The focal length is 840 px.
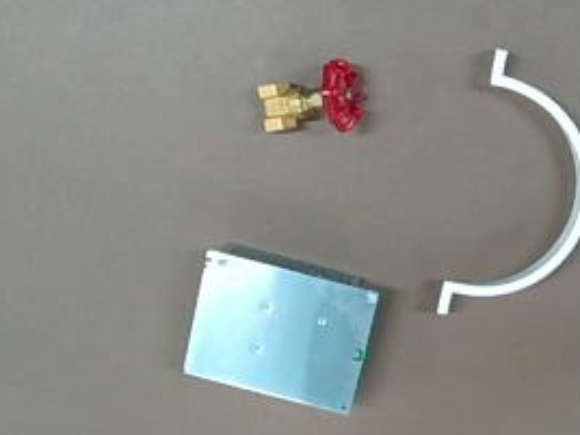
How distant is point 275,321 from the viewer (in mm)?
623

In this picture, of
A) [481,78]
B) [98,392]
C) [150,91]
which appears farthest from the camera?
[98,392]

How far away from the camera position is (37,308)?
692 mm

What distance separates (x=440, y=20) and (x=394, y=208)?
14.3 centimetres

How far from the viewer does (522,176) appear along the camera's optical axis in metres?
0.612

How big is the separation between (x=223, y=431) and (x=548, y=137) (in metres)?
0.345

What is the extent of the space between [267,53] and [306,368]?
23.7cm

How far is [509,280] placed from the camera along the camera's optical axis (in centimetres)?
60.5

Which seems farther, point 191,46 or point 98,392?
point 98,392

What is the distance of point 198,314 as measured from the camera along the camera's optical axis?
2.074 ft

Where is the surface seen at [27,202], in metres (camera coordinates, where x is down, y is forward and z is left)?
(-0.012, 0.680, 0.204)

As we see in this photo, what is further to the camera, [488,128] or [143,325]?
[143,325]

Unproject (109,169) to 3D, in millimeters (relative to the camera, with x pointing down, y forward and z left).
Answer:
(-37, 665, 138)

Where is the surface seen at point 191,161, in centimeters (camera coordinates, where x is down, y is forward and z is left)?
(-4.3, 65.3, 7.4)

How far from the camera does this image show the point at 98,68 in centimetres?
65.4

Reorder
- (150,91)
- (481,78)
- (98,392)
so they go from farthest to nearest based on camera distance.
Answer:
(98,392), (150,91), (481,78)

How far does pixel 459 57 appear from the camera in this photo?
607mm

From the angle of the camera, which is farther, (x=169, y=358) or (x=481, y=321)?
(x=169, y=358)

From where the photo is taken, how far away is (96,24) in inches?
25.59

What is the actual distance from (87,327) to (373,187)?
0.839ft

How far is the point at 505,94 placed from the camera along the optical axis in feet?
1.985

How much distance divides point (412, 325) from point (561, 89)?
210mm

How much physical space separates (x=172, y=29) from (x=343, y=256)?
8.41 inches
